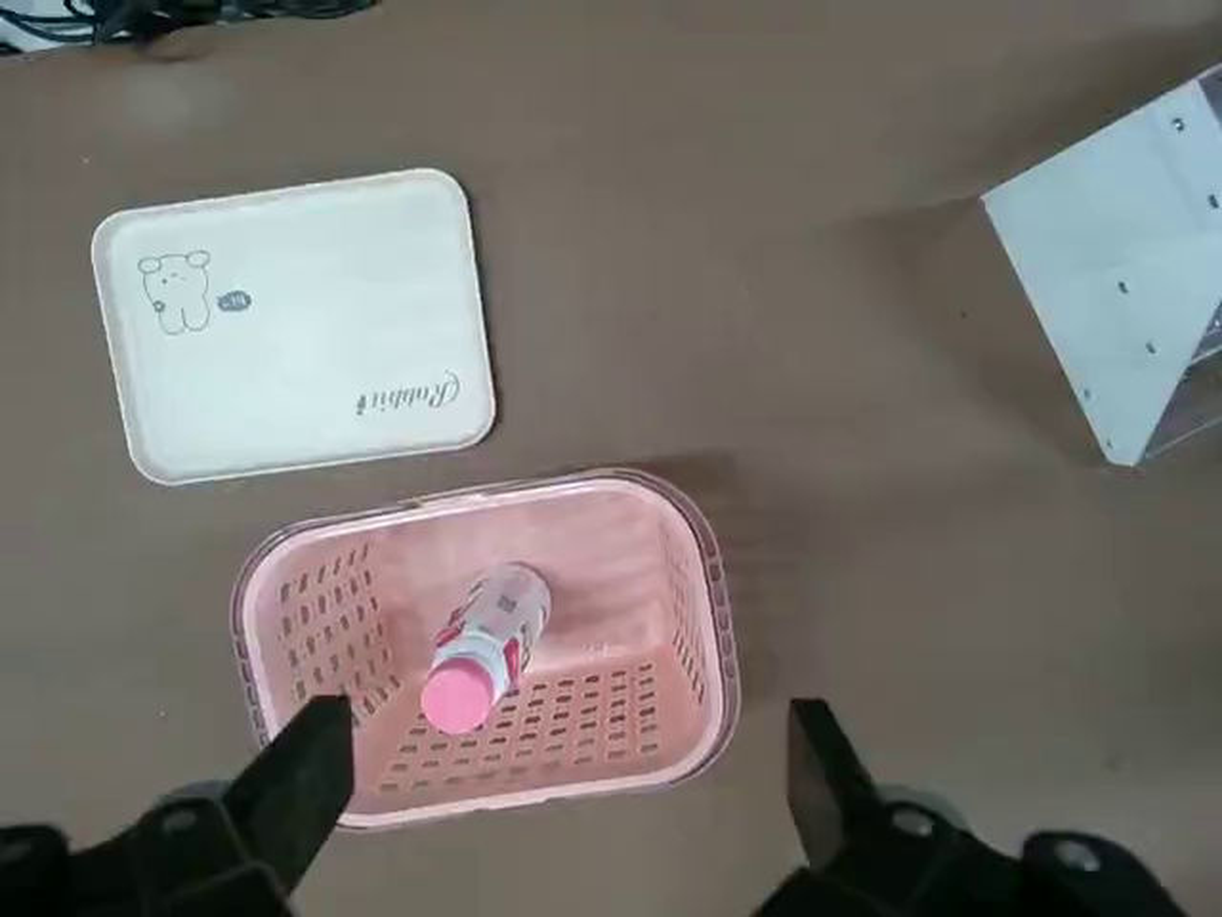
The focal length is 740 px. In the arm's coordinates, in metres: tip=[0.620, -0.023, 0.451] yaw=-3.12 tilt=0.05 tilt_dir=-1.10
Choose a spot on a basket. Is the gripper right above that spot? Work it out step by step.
Basket: at (711, 575)
Spot straight below the gripper: (625, 485)
Offset right in the image: about 0.054 m
Offset up in the image: about -0.035 m
Image right, in the arm's axes = (cos(yaw), sin(yaw)) = (cos(-3.12), sin(-3.12)) = (-1.000, -0.022)
Image up, in the arm's axes = (-sin(yaw), cos(yaw)) = (0.022, -1.000)
Move = offset right * image right + offset up * image up = 0.054 * (-1.000, -0.022) + (-0.035) * (0.022, -1.000) = (-0.055, 0.034) m
Goal = tip + move = (0.620, -0.023) + (-0.055, 0.034) = (0.565, 0.011) m
Length of the move = sqrt((-0.055)^2 + 0.034^2) = 0.065 m
Lined up (within 0.02 m)? 0.065 >= 0.02, so no
